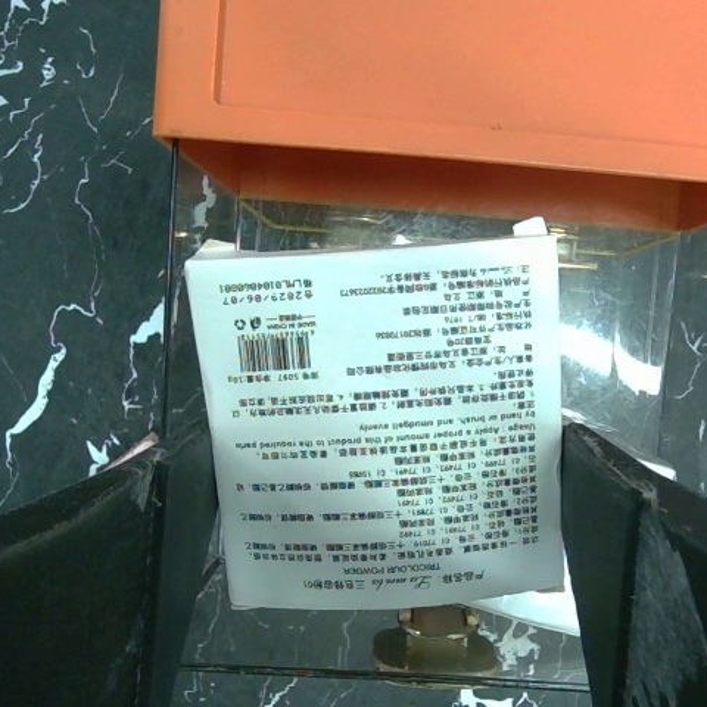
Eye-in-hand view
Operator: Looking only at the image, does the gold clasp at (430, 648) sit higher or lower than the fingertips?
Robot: Lower
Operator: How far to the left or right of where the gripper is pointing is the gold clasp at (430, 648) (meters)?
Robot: Right: 0.010 meters
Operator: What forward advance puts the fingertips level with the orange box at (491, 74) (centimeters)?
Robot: 7.0 centimeters
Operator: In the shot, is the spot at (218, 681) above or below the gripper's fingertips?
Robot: Below
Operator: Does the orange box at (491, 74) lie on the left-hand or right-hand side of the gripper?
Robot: Right
